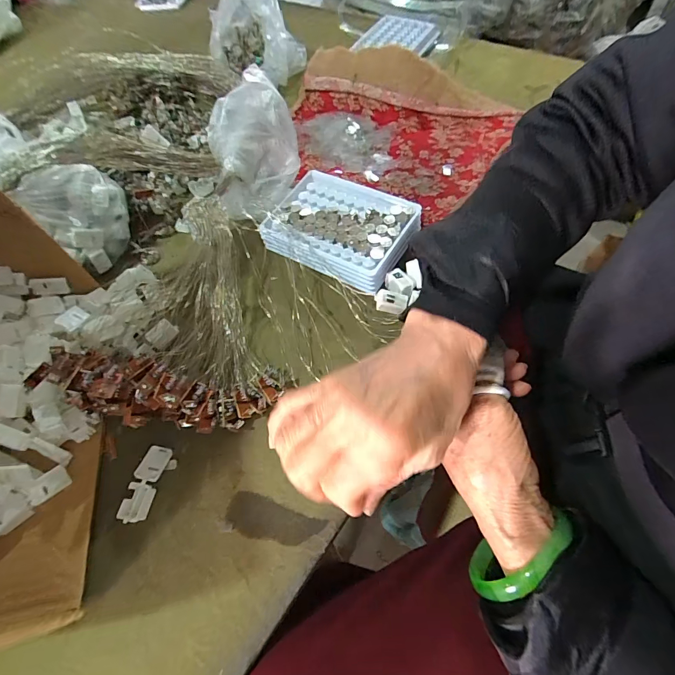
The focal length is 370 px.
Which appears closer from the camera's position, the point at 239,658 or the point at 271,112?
the point at 239,658

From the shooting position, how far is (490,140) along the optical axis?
0.428m

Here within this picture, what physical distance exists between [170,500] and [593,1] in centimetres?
188.2

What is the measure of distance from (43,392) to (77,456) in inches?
2.19

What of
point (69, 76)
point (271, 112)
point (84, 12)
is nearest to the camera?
point (271, 112)

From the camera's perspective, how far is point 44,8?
0.824 metres

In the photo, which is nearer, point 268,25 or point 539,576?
point 539,576

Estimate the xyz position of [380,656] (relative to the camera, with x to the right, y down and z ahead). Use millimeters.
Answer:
(28, 207, 233)

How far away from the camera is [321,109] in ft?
1.624

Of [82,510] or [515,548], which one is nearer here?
[515,548]

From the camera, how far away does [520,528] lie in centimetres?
21.9

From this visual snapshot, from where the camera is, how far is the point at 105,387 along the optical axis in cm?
25.7

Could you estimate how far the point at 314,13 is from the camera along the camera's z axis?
26.87 inches

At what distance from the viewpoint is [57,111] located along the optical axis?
527 millimetres

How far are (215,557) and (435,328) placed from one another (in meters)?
0.214

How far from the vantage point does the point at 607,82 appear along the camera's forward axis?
0.242m

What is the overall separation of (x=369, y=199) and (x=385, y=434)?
0.268 meters

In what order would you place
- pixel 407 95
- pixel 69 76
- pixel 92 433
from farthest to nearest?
pixel 69 76, pixel 407 95, pixel 92 433

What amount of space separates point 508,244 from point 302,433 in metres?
0.171

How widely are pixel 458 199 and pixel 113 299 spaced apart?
0.352 metres

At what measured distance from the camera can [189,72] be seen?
0.521m

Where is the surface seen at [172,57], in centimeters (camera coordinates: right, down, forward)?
(-21.8, -36.9, 51.3)

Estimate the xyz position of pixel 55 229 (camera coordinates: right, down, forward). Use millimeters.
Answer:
(-266, -101, 357)
